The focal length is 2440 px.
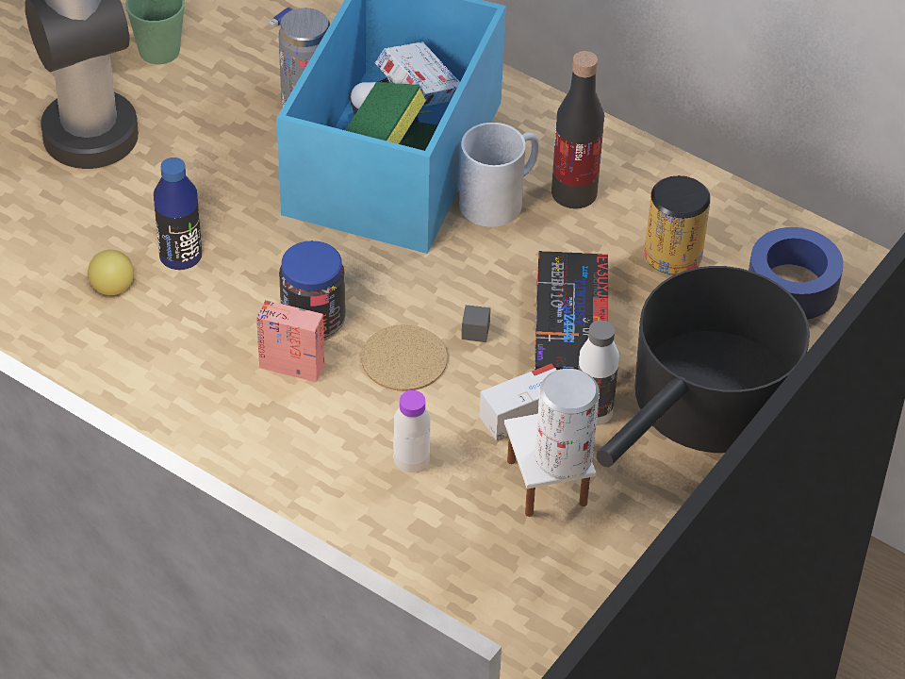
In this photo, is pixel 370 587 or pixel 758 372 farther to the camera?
pixel 758 372

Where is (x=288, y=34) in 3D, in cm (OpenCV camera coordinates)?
(-21.2, -39.4, 315.8)

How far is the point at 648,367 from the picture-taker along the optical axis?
9.392 feet

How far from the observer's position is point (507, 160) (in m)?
3.146

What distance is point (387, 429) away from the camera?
9.535ft

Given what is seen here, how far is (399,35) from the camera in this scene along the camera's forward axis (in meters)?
3.252

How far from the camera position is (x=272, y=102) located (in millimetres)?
3281

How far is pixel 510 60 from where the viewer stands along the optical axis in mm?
3794

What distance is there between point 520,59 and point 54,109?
2.813 feet

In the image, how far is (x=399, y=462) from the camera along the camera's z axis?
2.859 meters

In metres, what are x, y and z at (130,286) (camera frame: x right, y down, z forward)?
(-0.402, -0.067, 3.052)

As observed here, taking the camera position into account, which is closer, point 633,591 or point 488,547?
point 633,591

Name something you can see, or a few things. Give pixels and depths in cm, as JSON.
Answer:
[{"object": "bottle", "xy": [177, 217], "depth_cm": 300.2}]

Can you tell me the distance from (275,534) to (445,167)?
32.22 inches

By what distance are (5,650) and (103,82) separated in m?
0.730

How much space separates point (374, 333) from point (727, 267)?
43.8 cm

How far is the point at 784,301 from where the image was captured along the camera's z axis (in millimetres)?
2922

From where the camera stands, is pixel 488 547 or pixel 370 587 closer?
pixel 370 587
